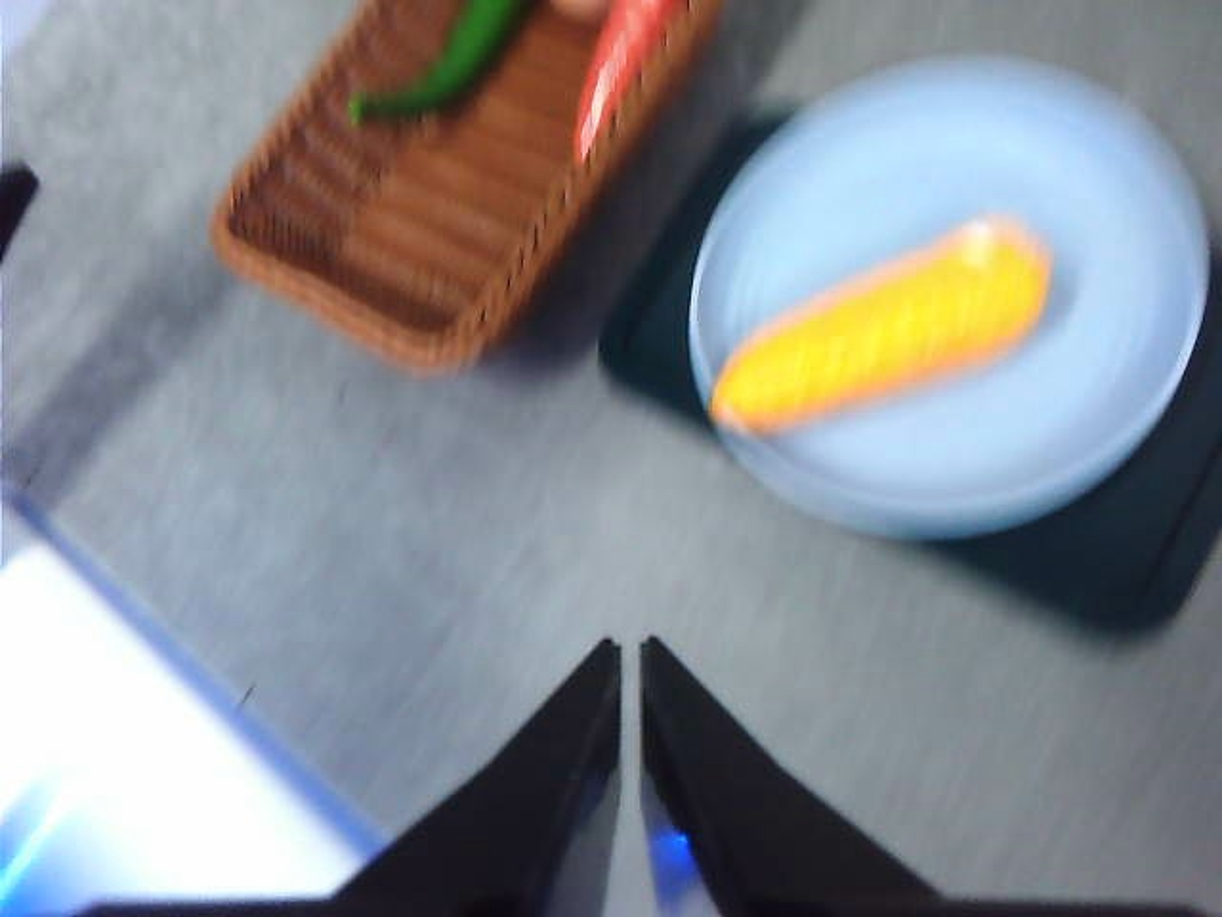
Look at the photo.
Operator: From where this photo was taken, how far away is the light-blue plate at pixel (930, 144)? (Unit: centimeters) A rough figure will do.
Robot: 40
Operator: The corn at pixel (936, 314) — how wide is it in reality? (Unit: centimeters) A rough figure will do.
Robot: 5
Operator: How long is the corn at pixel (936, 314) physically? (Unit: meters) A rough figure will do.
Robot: 0.14
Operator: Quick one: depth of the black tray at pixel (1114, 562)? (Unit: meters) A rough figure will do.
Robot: 0.32
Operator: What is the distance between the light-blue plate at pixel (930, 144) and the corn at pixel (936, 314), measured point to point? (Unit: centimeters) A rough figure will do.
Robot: 11
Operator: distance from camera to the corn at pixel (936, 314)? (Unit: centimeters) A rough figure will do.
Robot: 33
